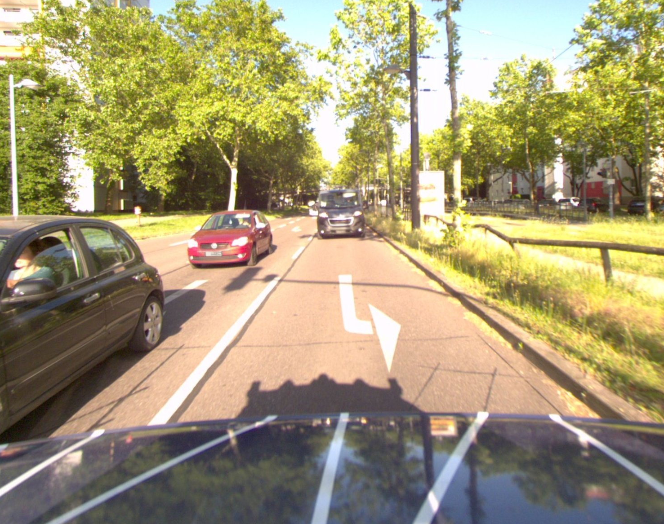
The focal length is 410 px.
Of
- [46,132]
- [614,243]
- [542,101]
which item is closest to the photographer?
[614,243]

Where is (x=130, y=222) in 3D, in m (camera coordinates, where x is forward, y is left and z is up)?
(28.83, 13.93, 2.82)

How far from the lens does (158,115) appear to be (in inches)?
1476

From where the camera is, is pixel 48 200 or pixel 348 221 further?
pixel 48 200

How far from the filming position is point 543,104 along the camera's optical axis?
27917mm

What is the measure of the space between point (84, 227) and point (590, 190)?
225 ft

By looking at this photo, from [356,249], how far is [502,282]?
7.87 metres

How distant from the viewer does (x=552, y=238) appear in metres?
14.1

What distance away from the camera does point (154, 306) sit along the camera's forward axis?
4.78 metres

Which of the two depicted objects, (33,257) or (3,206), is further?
(3,206)

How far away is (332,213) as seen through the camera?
1713cm

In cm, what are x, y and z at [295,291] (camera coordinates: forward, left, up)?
(798, 67, -53)

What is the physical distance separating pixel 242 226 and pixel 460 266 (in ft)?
20.3

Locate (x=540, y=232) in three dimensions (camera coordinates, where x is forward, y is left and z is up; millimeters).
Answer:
(16444, -8565, 1228)

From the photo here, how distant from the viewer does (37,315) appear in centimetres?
281

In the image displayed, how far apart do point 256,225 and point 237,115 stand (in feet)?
68.6

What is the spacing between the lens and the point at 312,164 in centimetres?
6450

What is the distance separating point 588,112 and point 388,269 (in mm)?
30147

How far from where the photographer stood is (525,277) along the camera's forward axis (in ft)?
22.2

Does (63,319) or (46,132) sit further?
(46,132)

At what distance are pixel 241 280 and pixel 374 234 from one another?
11058mm

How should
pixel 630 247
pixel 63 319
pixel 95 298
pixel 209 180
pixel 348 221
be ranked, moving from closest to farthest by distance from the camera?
pixel 63 319 < pixel 95 298 < pixel 630 247 < pixel 348 221 < pixel 209 180

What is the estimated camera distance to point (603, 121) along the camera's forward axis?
2997 centimetres
